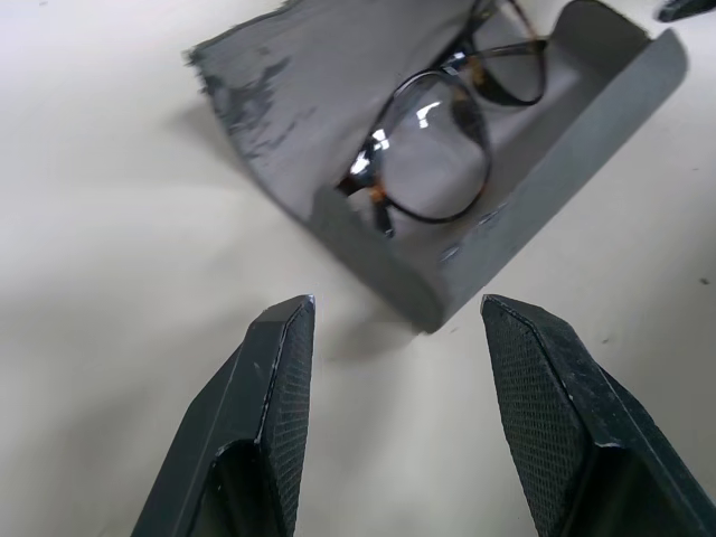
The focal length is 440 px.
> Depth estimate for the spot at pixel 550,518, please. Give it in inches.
2.7in from the camera.
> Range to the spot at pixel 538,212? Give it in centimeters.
13.5cm.
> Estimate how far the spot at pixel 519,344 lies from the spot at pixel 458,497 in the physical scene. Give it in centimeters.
Roughly 5.1cm in a straight line.
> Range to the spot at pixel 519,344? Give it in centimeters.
About 8.3cm from the camera.
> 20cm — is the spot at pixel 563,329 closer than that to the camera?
yep
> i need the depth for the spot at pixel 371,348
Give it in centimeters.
Depth: 13.2cm.
